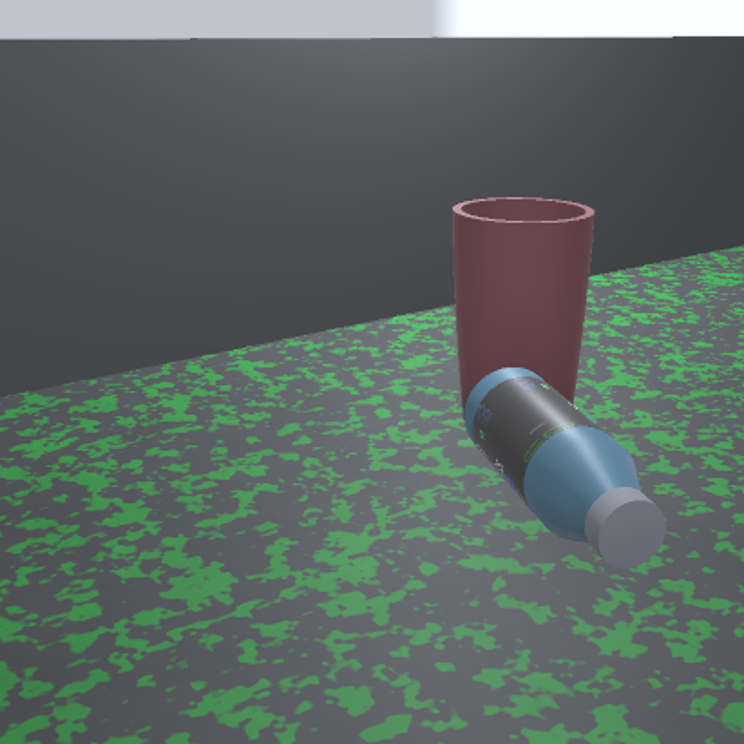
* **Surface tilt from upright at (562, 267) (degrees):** 2
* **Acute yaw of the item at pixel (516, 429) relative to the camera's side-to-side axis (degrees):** 77
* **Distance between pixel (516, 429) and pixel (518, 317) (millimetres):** 87
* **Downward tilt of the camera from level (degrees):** 19
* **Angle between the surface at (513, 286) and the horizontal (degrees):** 88
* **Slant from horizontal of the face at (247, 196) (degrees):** 90
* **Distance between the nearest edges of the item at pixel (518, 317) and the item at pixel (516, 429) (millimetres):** 16
